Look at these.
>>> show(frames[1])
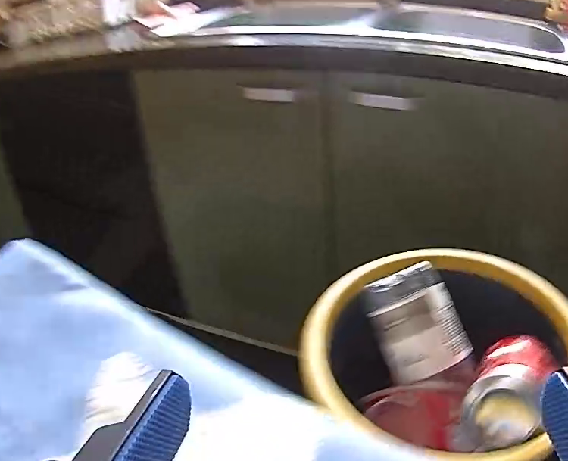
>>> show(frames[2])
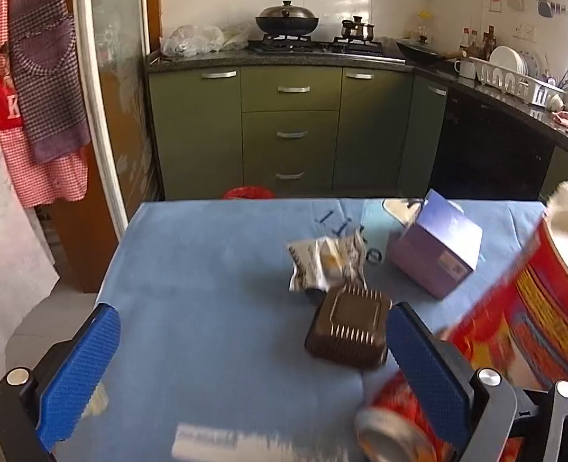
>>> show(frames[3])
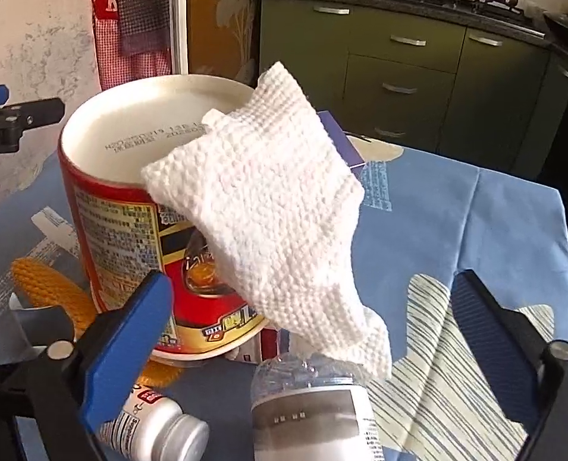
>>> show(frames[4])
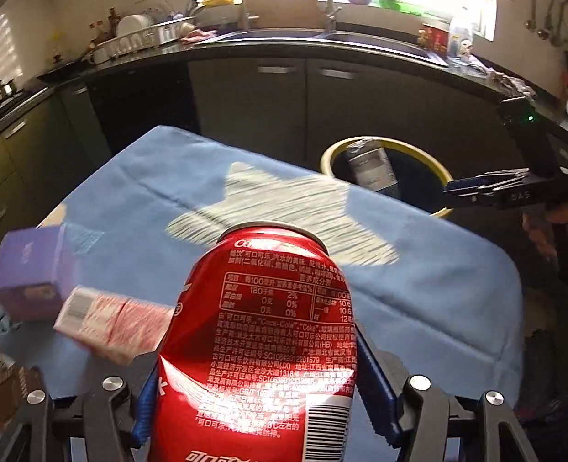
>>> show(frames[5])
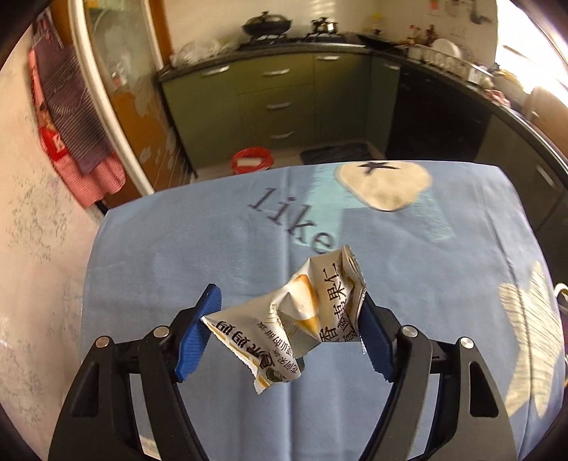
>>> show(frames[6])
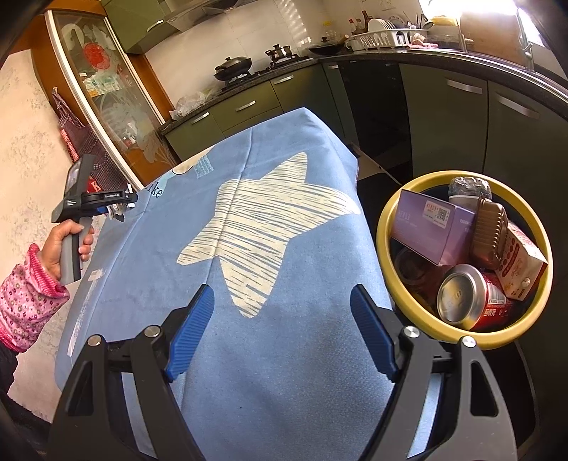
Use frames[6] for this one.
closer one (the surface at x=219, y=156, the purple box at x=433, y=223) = the purple box at x=433, y=223
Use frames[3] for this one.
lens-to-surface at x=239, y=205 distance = 5.2 in
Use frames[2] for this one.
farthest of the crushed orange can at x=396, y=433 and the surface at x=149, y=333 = the surface at x=149, y=333
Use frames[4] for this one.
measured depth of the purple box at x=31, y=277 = 6.7 in
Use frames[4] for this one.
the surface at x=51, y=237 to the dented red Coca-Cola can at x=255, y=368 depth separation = 5.0 in
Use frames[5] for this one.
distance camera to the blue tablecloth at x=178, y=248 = 7.5 in
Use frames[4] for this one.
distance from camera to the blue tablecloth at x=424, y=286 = 9.3 in
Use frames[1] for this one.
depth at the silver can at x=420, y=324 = 14.8 in
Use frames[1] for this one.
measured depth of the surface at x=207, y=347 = 46.4 in
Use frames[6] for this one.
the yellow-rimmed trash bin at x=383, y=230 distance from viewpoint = 8.5 in
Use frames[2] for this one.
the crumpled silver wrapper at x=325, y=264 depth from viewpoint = 11.8 in
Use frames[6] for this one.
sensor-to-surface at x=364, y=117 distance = 42.8 in
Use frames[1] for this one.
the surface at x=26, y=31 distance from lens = 48.2 in
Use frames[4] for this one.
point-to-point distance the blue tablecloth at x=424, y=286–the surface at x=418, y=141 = 26.2 in
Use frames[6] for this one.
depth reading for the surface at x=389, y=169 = 44.4 in
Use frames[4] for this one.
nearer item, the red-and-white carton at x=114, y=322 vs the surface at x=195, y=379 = the surface at x=195, y=379
